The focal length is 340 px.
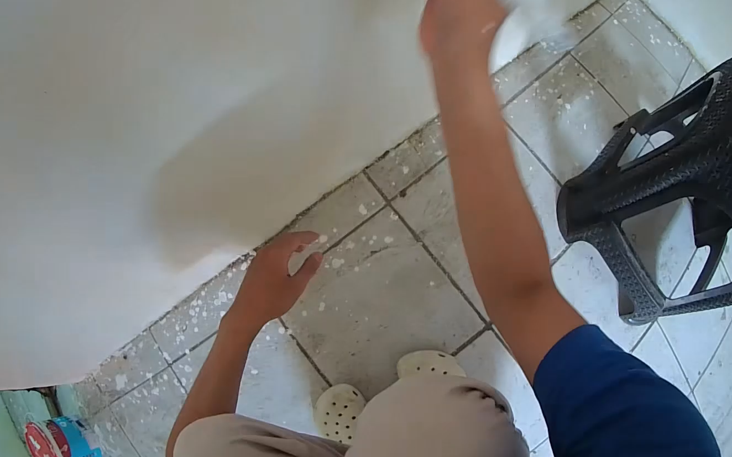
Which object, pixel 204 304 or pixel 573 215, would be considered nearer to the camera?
pixel 573 215

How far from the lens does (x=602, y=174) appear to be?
1.607 feet

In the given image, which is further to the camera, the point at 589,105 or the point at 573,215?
the point at 589,105

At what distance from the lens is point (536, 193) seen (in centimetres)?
62.5

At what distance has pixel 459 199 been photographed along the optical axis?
10.96 inches

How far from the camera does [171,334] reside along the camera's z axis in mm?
640

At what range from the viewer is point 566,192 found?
59.8 cm

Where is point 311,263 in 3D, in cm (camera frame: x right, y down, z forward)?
(-6.7, 4.4, 41.8)

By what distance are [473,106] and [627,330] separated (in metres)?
0.676

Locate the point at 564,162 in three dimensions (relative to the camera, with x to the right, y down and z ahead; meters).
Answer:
(0.426, -0.128, 0.630)

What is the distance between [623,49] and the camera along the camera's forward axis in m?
0.645

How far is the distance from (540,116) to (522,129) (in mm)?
64

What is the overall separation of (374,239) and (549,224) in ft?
1.164

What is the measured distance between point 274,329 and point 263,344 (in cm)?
4.0

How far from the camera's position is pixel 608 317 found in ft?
1.831

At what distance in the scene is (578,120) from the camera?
0.639 m

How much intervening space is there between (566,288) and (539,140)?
0.316m

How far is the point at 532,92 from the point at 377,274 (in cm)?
52.7

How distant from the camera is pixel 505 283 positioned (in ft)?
0.941

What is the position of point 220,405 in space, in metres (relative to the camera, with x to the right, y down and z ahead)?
(-0.165, 0.213, 0.332)
